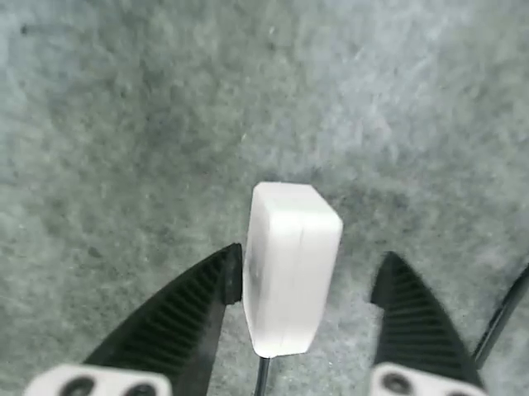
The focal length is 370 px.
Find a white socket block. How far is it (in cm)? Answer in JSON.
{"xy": [289, 264], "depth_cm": 11.0}
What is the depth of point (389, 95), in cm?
12.5
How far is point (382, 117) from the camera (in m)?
0.128
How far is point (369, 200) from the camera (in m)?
0.138
